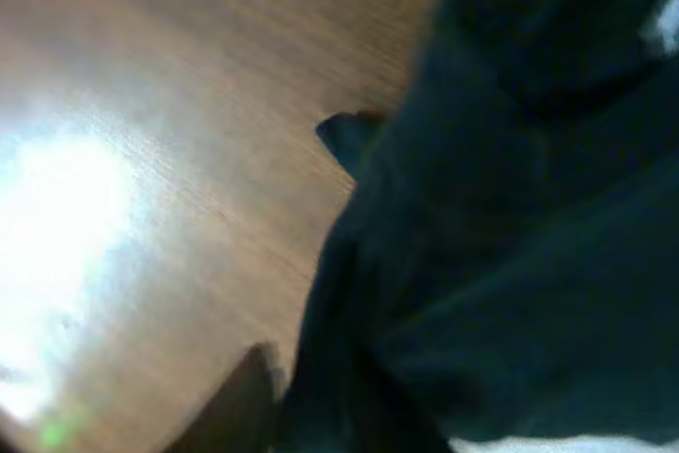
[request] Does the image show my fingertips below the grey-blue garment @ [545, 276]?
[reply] Yes.
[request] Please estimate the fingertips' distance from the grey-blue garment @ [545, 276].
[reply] Around 11.9 cm.
